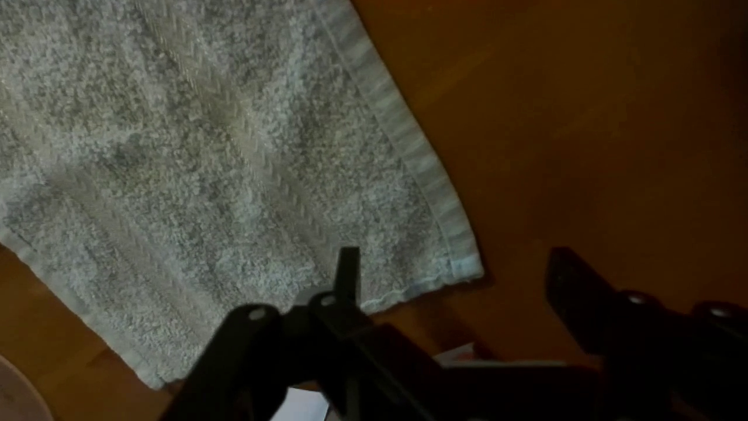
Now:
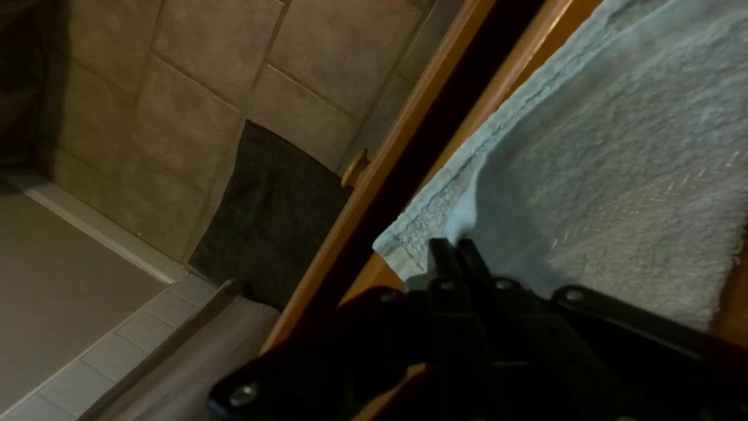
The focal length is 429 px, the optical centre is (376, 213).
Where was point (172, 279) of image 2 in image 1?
out of view
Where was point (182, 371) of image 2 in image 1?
out of view
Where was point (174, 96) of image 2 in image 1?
out of view
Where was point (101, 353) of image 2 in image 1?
out of view
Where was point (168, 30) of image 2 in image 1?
out of view
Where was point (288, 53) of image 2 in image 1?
out of view
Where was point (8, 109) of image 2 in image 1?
out of view
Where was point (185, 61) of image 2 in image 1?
out of view
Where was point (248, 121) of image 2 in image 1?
out of view
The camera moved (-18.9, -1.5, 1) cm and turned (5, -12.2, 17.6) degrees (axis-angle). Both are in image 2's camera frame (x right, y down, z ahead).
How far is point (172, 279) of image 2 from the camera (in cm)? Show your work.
Same point in image 1: out of view, so can't triangulate
Depth by eye ≈ 144.2 cm
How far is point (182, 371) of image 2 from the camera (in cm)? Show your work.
Same point in image 1: out of view, so can't triangulate
Depth by eye ≈ 106.9 cm
